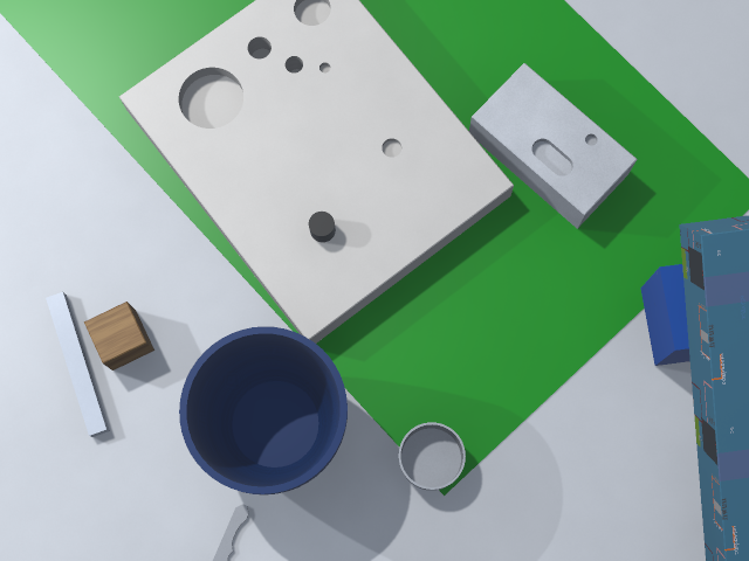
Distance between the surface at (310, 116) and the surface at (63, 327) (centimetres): 16.5 centimeters
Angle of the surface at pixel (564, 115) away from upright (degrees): 90°
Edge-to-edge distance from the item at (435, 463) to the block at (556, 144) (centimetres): 12.5 centimeters
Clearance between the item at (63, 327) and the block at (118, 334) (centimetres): 0.8 centimeters
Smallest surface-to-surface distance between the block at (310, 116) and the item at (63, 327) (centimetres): 8.3 centimeters
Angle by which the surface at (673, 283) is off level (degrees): 0°
